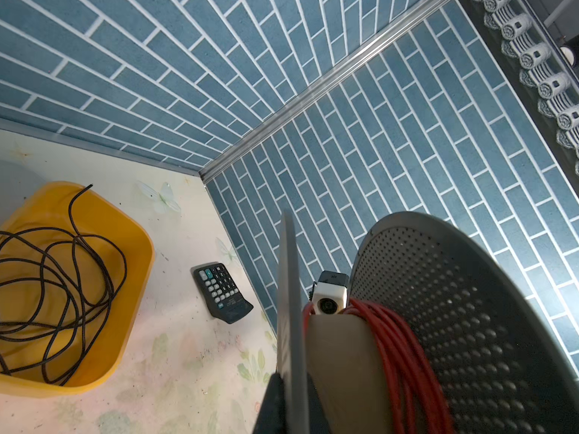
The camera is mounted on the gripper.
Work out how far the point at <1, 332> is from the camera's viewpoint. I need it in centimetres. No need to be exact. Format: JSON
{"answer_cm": 26}
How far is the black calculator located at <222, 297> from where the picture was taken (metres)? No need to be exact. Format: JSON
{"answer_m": 0.58}
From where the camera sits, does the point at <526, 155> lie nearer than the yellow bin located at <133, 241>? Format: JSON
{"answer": false}
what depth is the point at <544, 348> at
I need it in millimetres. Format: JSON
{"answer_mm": 59}
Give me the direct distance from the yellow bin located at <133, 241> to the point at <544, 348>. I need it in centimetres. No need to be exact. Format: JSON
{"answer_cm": 49}
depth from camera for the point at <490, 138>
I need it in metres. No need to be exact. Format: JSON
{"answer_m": 0.65}
